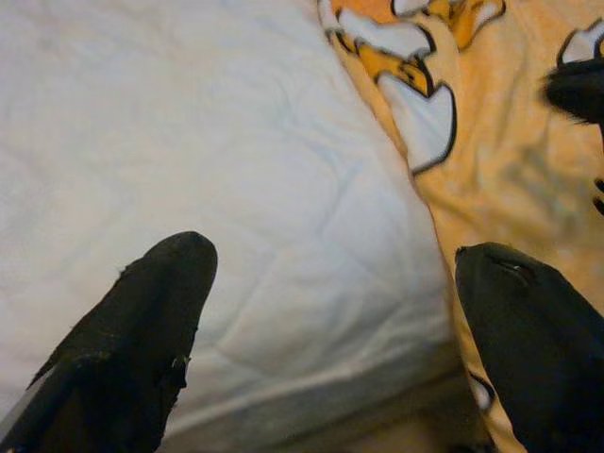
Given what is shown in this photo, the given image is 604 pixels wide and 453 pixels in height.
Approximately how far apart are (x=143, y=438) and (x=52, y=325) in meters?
0.24

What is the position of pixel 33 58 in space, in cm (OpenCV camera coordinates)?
(-31.1, -19.3, 43.4)

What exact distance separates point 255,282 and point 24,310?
159 mm

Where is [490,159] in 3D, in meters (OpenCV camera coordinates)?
(0.156, -0.058, 0.325)

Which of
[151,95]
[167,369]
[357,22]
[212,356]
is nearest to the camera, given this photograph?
[167,369]

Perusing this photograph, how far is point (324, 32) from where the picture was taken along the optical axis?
46.5 centimetres

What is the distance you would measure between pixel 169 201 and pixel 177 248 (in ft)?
0.79

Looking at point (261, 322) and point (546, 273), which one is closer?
point (546, 273)

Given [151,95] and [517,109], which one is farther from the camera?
[151,95]

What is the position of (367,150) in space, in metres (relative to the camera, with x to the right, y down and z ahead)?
(0.055, -0.069, 0.347)

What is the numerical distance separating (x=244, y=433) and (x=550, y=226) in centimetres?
32.8

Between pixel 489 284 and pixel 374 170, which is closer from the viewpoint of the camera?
pixel 489 284

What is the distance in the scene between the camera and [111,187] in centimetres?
31.8

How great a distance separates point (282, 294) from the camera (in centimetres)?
28.9

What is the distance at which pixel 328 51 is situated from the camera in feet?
1.44

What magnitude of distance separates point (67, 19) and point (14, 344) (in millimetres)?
436

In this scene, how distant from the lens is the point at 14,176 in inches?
12.71

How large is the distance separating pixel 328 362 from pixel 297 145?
18.9cm

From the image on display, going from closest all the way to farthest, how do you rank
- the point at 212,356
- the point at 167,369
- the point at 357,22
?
1. the point at 167,369
2. the point at 212,356
3. the point at 357,22

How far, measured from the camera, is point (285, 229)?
11.95 inches

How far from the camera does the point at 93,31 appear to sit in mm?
471

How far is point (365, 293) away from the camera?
0.30 m

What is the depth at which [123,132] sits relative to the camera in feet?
1.17
